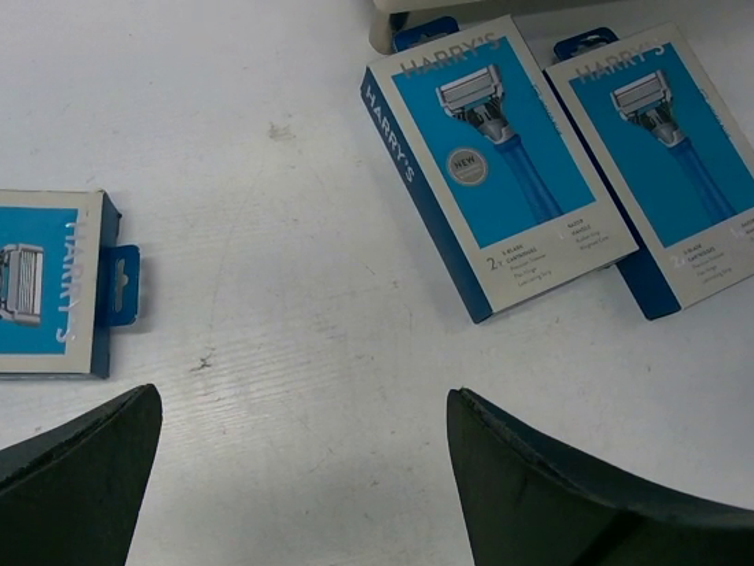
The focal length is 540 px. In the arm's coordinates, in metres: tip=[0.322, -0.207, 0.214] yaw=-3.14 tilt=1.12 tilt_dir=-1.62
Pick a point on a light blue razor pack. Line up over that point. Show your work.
Light blue razor pack: pixel (677, 163)
Going straight down, the gripper lands at: (287, 434)
Error right in the picture ≈ 0.261 m
Error up in the picture ≈ 0.184 m
Picture right, in the arm's axes = (cos(yaw), sin(yaw)) = (cos(-3.14), sin(-3.14)) = (-1.000, -0.002)
Picture up, in the arm's axes = (-sin(yaw), cos(yaw)) = (0.002, -1.000)
Move = error right * picture right + error up * picture up = 0.261 * (-1.000, -0.002) + 0.184 * (0.002, -1.000) = (-0.261, -0.185) m
Goal = tip + move = (0.322, -0.207) + (-0.261, -0.185) = (0.061, -0.392) m
Distance to move = sqrt((-0.261)^2 + (-0.185)^2) = 0.320 m
Lined up before moving (within 0.02 m)? 0.320 >= 0.02, so no
